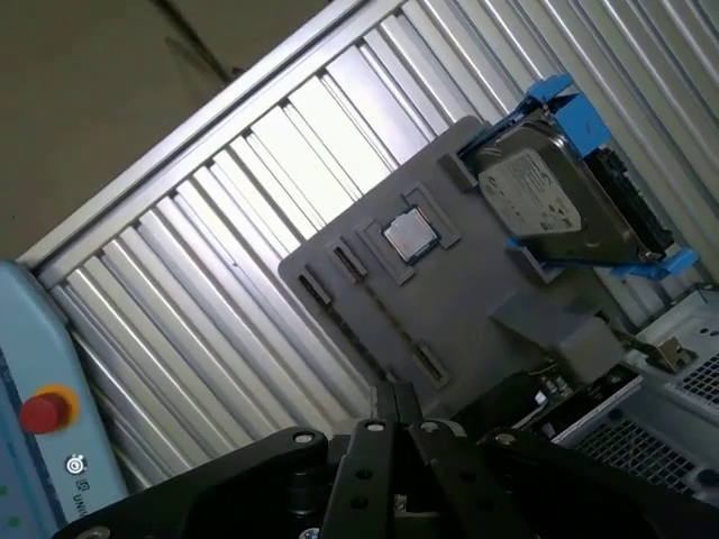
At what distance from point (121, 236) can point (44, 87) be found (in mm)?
1083

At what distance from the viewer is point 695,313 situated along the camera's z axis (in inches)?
14.53

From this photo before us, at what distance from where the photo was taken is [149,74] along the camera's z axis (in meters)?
1.14

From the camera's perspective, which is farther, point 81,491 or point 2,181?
point 2,181

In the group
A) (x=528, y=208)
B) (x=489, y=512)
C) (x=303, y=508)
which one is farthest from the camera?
(x=528, y=208)

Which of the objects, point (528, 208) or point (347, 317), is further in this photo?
point (347, 317)

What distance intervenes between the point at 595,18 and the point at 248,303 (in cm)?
37.2

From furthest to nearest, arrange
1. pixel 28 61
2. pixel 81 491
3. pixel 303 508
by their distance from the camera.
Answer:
pixel 28 61
pixel 81 491
pixel 303 508

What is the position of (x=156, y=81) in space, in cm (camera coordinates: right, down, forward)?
(-52.6, -50.0, 113.7)

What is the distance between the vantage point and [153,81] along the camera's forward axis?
3.728ft

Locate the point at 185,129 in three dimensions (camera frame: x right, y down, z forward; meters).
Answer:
(-0.141, -0.118, 0.358)

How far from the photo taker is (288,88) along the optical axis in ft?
1.18

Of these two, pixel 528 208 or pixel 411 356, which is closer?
pixel 528 208

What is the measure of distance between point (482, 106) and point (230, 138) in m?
0.21

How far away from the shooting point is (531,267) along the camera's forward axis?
33.9 centimetres

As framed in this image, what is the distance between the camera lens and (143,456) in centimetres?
38.6

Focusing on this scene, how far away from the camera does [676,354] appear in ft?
0.84

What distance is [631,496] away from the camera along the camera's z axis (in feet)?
0.29

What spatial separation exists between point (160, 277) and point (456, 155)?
0.852ft

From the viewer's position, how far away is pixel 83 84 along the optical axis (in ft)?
3.72

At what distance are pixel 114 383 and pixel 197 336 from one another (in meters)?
0.08

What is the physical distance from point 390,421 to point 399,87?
0.31 metres

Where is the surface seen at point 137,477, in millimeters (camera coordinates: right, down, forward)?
(-196, 179, 387)
